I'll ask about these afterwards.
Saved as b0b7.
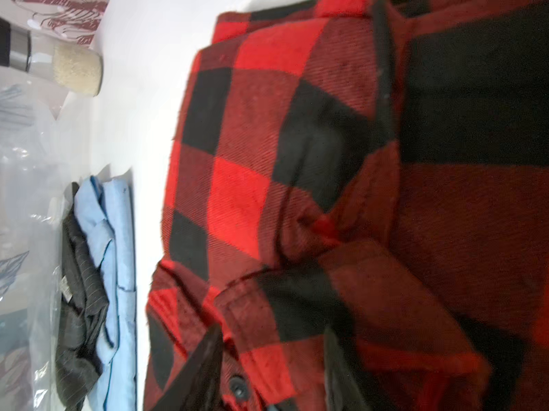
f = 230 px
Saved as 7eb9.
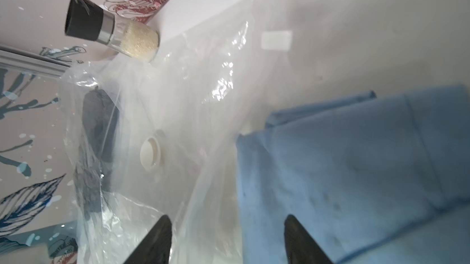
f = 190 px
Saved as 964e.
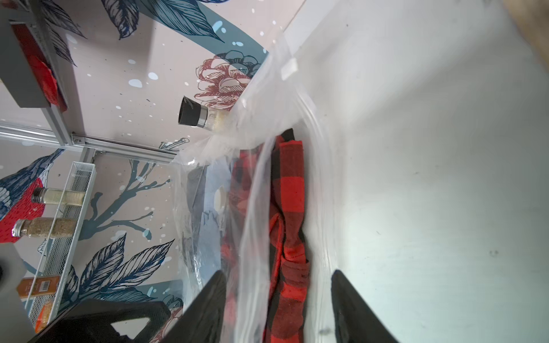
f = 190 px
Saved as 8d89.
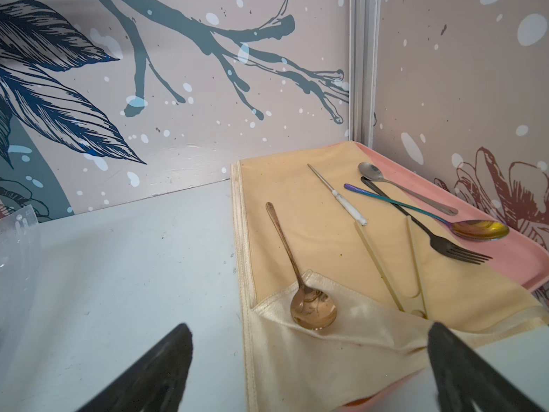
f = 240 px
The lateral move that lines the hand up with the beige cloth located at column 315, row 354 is 0.007 m to the right.
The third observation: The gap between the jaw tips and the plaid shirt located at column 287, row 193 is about 0.143 m.
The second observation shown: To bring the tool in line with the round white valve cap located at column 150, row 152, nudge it left.
